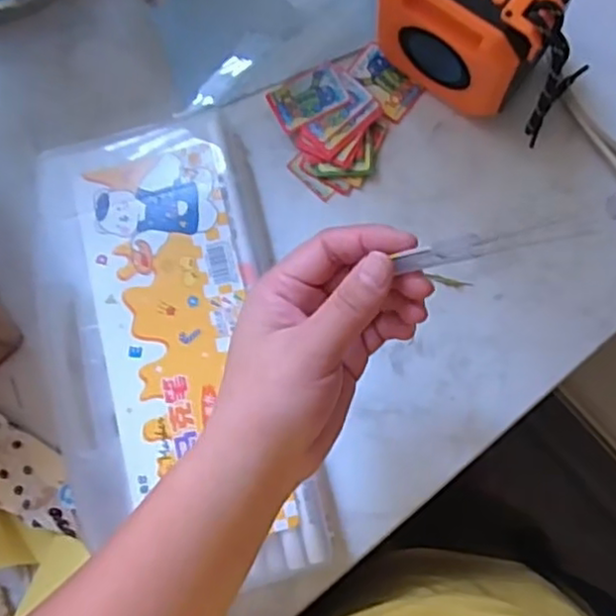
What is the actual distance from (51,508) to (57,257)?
0.151 meters

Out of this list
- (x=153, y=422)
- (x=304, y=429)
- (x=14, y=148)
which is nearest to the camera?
(x=304, y=429)

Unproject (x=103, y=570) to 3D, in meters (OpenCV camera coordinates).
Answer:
(-0.087, 0.113, 0.300)

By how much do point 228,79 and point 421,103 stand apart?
0.136 m

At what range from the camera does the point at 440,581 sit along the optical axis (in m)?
0.443

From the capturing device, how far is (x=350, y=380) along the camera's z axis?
0.339 m

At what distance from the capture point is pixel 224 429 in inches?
11.37

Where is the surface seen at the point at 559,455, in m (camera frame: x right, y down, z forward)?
(0.437, 0.255, 1.157)

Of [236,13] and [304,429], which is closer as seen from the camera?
[304,429]

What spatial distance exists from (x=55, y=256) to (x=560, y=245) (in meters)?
0.316

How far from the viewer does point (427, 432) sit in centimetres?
41.9

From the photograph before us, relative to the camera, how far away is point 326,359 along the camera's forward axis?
0.923 feet

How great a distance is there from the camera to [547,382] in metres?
0.415

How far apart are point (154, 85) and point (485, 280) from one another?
0.866ft

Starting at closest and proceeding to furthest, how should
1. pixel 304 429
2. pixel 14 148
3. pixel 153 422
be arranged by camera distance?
pixel 304 429 → pixel 153 422 → pixel 14 148

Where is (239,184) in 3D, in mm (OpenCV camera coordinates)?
(-43, -79, 429)

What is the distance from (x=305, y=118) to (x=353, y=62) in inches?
2.12

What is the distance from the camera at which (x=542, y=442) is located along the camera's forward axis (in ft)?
3.804

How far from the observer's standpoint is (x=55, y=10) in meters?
0.484

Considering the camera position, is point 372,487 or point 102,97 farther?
point 102,97

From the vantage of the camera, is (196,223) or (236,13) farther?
(236,13)

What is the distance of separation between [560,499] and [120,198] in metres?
0.994

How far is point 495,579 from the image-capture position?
45.6cm
